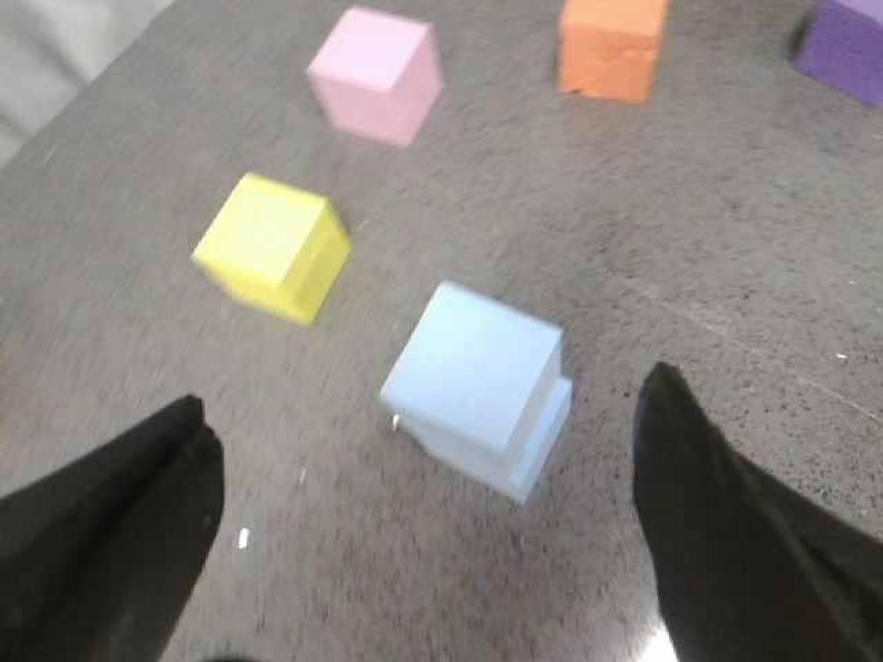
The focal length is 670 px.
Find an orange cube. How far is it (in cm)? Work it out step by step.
Location: (609, 47)
Opposite edges: (560, 44), (659, 51)
Size in the image = sqrt((659 - 560)**2 + (51 - 44)**2) = 99 px
Real size ~ 6.3 cm
Distance = focal length * real size / size in the image = 670 * 6.3 / 99 = 42.6 cm
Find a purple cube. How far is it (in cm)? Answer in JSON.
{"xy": [842, 51], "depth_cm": 43.4}
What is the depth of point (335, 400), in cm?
41.3
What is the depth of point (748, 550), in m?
0.078
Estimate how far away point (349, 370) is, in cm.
42.0
